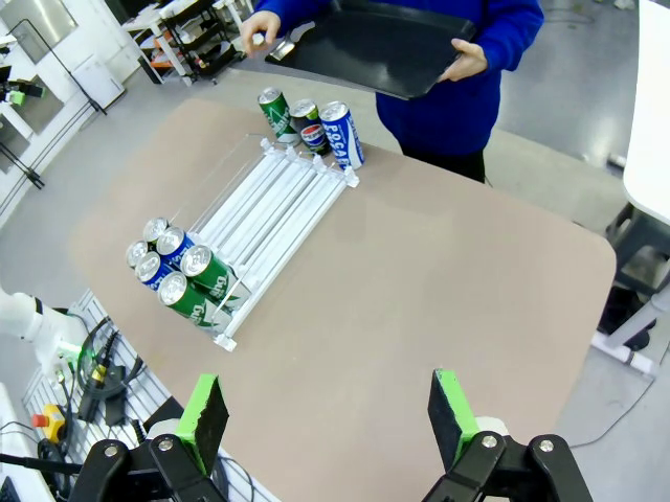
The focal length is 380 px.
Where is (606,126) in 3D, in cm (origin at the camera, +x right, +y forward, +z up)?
(151.3, 164.9, 74.6)

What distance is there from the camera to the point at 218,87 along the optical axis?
270.0cm

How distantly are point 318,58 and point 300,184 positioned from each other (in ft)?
0.796

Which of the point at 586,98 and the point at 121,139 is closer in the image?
the point at 586,98

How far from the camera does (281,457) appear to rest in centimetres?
49.2

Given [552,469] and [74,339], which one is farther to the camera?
[74,339]

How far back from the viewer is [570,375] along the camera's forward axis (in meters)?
0.435

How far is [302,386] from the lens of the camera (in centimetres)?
53.7

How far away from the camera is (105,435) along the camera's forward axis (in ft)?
2.427

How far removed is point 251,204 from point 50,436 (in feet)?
2.661

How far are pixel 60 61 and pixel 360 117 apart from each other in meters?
3.275

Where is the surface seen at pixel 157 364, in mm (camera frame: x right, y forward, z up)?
(-324, 622, -191)

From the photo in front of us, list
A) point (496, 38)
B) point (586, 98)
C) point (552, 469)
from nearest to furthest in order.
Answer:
point (552, 469) < point (496, 38) < point (586, 98)

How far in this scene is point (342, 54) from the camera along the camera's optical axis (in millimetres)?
598

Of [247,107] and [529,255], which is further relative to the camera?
[247,107]

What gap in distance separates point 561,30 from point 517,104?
1.093 m

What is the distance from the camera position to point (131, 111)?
2998 millimetres

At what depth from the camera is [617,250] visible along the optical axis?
1.140 m

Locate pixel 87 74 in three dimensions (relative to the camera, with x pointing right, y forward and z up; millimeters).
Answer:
(-2478, 2900, 1845)

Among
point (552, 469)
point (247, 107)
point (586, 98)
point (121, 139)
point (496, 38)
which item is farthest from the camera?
point (121, 139)

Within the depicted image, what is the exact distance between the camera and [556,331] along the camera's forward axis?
1.544 ft

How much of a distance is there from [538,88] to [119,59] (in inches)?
158.68

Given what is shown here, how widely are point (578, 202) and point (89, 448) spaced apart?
80.68 inches
